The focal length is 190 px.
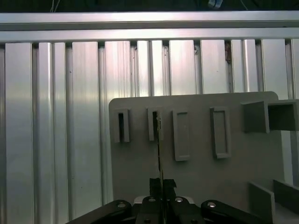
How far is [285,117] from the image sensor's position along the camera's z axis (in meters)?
0.20

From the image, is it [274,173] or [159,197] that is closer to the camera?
[159,197]

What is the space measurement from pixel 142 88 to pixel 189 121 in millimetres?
68

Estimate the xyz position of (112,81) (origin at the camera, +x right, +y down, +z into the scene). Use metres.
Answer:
(-0.044, -0.041, 0.225)

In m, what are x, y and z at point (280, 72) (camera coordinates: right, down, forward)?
(0.169, -0.055, 0.234)

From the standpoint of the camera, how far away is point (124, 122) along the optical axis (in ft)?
0.64

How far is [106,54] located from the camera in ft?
0.74

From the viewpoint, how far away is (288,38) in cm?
23.7

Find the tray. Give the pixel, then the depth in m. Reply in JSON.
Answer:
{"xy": [205, 177], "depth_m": 0.216}

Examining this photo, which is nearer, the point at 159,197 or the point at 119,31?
the point at 159,197

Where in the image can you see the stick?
(159, 149)

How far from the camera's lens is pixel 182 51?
229mm

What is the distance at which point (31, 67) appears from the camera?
22.2 cm

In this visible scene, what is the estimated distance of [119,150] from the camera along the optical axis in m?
0.21

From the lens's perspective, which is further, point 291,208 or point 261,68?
point 261,68

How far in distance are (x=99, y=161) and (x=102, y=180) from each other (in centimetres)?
2.3

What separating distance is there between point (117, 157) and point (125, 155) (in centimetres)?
1.1

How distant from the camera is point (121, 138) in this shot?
0.21 meters
